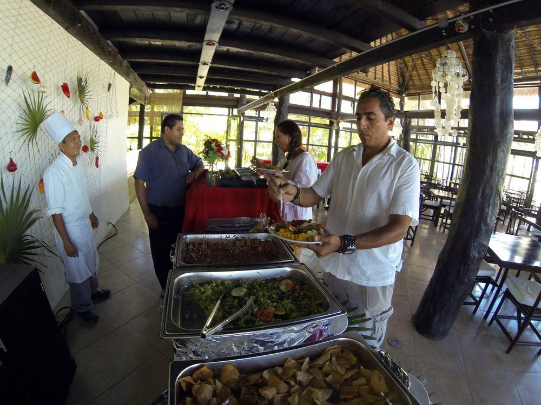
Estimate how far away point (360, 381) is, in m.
0.758
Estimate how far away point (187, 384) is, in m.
0.716
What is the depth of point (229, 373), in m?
0.749
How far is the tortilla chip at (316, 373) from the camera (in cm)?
78.2
